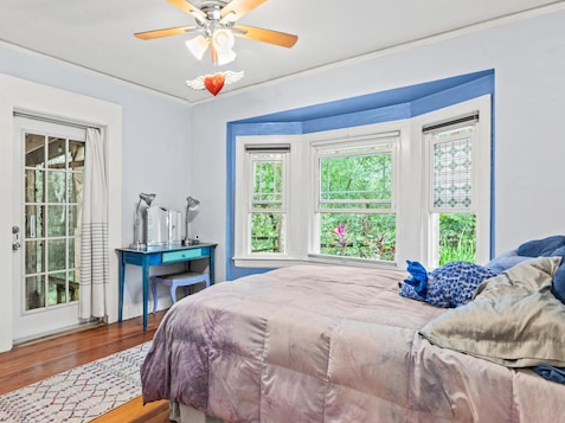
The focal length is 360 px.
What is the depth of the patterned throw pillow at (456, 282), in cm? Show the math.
Edges: (428, 274), (497, 274)
Actual size ≈ 31.8 cm
Size in pixels = 497 - 428 = 69 px
Distance from the camera = focal length * actual size / size in pixels = 360 * 31.8 / 69 = 165.9 cm
